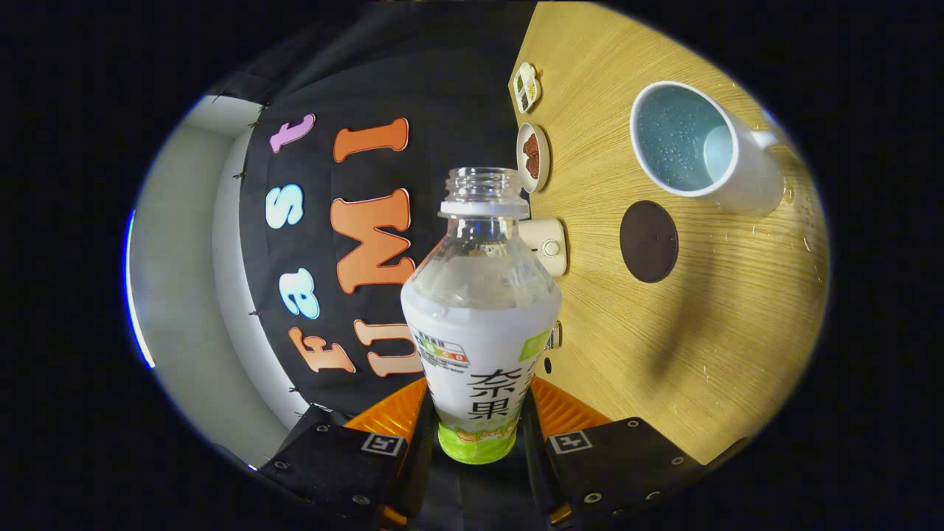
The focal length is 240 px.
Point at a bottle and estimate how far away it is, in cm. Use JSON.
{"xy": [480, 310], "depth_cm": 7.2}
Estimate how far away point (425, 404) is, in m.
0.106
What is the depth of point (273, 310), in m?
0.772
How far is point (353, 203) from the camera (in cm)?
67.0
